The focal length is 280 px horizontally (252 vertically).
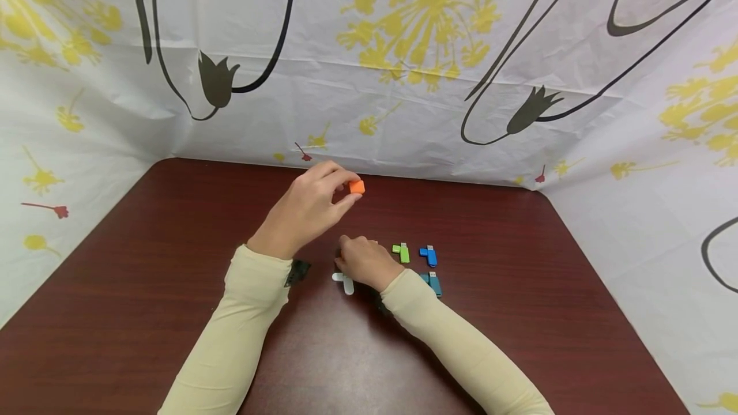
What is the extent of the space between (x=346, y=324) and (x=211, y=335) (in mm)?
208

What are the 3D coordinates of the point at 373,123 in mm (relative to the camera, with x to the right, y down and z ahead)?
(21, -193, 574)

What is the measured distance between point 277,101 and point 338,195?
28.1cm

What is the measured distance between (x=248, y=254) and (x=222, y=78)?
1.193ft

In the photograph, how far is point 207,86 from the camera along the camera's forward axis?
1.583ft

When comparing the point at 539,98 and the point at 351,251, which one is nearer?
the point at 351,251

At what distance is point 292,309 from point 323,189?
25.8 centimetres

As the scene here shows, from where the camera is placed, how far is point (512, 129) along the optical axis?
58.3cm

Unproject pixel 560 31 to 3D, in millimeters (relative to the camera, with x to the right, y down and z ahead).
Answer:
(321, -316, 447)

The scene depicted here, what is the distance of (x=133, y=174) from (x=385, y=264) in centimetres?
60.4

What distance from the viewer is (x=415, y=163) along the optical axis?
0.665m

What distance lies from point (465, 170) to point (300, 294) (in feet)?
1.595

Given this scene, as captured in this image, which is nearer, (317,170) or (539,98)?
(317,170)

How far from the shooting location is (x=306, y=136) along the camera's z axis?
1.956 ft

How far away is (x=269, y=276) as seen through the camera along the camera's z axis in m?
0.300

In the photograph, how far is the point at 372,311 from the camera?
18.16 inches

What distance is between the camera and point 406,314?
36.7cm

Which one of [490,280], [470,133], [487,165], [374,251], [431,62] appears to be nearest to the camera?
[374,251]

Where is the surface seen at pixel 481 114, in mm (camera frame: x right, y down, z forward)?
(237, -205, 549)

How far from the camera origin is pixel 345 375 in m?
0.392

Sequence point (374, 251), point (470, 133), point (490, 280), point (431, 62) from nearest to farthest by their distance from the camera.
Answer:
point (374, 251) < point (431, 62) < point (490, 280) < point (470, 133)

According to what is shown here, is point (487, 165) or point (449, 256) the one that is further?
point (487, 165)

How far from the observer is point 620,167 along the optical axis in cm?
55.9
